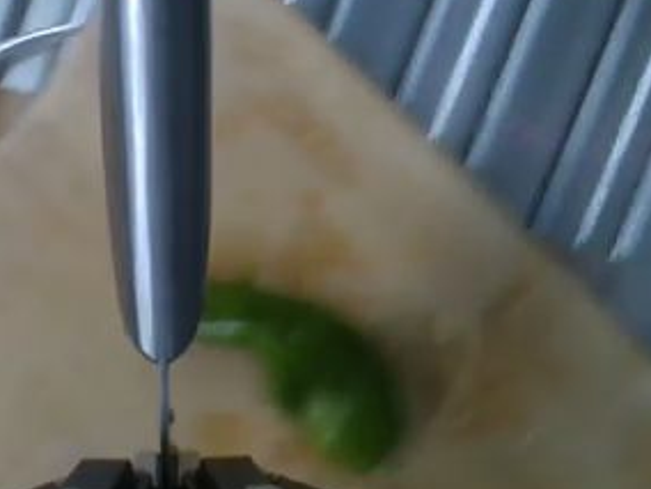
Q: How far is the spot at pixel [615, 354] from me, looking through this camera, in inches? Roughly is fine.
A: 18 inches
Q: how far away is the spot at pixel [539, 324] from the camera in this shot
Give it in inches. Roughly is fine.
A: 18 inches
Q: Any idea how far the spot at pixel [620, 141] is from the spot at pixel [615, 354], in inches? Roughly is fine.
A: 4 inches
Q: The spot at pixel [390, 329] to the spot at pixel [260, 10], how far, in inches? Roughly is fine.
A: 6 inches
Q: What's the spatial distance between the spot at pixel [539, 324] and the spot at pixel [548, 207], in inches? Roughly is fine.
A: 2 inches
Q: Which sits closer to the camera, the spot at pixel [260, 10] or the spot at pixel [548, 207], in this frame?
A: the spot at pixel [260, 10]
